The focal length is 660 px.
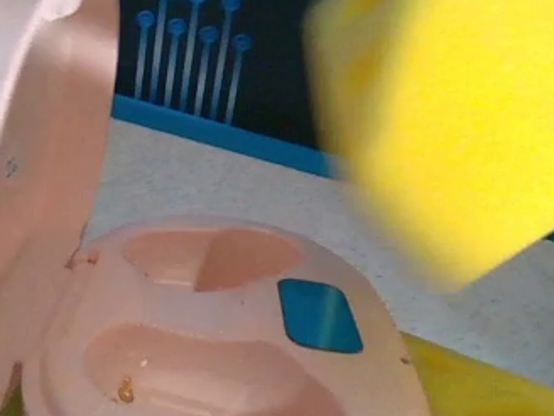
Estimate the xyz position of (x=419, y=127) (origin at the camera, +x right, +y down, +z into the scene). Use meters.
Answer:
(0.012, -0.007, 0.059)

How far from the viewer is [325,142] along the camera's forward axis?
706 millimetres

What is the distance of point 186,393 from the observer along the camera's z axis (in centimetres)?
6.5

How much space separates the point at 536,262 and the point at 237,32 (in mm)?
353

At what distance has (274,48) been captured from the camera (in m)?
0.665

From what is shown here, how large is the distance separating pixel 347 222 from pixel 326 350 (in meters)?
0.525

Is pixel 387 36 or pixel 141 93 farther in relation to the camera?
pixel 141 93

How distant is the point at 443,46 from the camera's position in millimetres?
60

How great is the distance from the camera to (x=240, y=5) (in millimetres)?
651

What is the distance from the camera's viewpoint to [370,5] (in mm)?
69

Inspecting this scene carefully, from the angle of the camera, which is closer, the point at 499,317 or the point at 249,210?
the point at 499,317

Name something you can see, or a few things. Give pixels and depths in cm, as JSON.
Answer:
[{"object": "pale pink plastic charging case", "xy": [232, 401], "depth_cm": 6.5}]

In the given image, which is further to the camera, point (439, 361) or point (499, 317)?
point (499, 317)

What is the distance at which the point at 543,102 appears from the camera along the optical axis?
0.065 meters

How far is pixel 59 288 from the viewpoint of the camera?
0.072m

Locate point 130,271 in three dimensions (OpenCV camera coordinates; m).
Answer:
(-0.017, 0.007, 0.078)

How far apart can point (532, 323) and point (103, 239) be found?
49.0 centimetres
